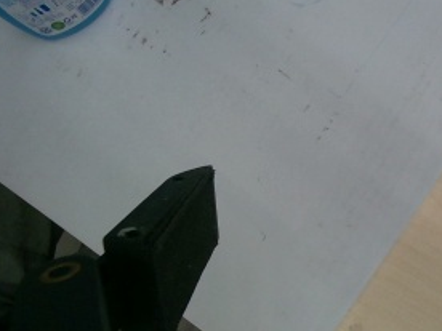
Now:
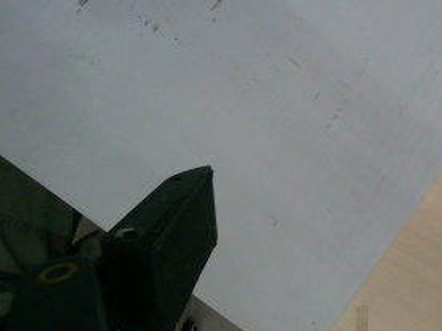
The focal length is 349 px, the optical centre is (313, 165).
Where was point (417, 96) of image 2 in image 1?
[409, 107]
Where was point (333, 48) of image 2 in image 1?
[324, 60]
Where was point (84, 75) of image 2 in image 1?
[70, 88]
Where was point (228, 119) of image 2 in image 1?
[216, 131]
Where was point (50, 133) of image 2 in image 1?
[34, 146]
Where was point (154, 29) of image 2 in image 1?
[143, 42]
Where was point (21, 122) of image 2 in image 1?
[5, 135]
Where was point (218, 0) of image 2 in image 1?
[208, 13]
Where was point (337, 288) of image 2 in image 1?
[329, 306]
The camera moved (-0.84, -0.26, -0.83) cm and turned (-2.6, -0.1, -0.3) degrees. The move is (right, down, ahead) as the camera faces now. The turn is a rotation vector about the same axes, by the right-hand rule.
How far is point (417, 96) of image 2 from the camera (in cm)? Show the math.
Match in image 1: (409, 107)
Lens distortion: small
Corrected for the turn = (409, 107) rotated by (2.6, 0.1, 0.3) degrees = (411, 91)
Shift in x = 411 - 417 = -6 px, too small to triangulate
Depth: about 34.9 cm
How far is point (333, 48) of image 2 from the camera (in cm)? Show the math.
Match in image 1: (324, 60)
Lens distortion: small
Corrected for the turn = (324, 60) rotated by (2.6, 0.1, 0.3) degrees = (325, 43)
Shift in x = 325 - 333 = -8 px, too small to triangulate
Depth: about 34.8 cm
